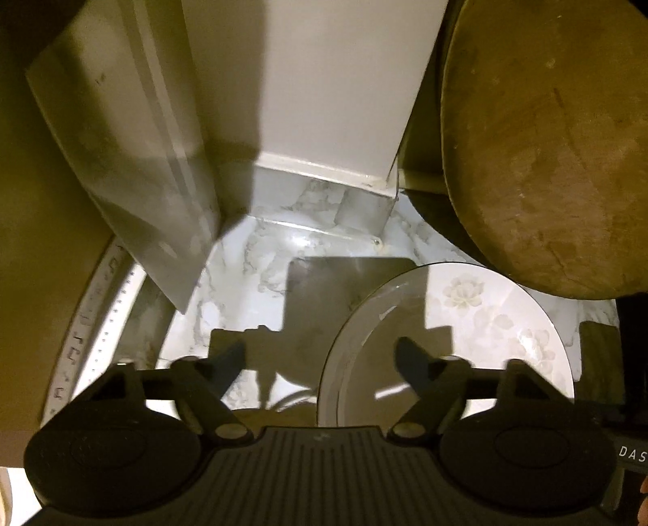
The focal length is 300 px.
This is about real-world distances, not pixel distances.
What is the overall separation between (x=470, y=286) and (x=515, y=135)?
11.3 centimetres

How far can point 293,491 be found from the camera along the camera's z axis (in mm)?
42

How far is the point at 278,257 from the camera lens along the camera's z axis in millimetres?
242

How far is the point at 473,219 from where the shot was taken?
22.9 centimetres

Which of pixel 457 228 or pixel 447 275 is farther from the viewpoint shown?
pixel 457 228

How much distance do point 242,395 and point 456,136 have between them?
0.22m

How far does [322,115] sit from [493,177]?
0.13 m

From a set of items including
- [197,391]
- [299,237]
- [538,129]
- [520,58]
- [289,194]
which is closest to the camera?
[197,391]

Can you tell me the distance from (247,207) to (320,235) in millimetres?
66

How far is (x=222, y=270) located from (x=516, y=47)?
25.3cm

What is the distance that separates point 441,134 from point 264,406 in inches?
8.50

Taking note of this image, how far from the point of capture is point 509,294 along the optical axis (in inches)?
7.96

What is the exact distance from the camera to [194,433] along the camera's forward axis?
0.182 ft

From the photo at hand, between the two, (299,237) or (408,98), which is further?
(299,237)

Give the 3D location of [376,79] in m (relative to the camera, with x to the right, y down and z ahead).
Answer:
(0.030, -0.102, 0.139)

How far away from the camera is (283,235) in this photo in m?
0.25

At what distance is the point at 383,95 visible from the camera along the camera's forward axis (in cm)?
14.7

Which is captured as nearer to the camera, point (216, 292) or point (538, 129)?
point (538, 129)

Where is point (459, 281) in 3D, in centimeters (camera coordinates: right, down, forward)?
(10.0, 0.9, 20.4)

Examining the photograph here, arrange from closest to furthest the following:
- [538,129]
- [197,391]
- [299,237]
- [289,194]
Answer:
1. [197,391]
2. [538,129]
3. [289,194]
4. [299,237]

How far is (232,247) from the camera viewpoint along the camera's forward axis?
24.2 centimetres

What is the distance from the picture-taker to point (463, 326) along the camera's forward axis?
21.0 cm

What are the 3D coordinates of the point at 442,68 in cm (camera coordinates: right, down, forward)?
(7.0, -11.5, 13.6)
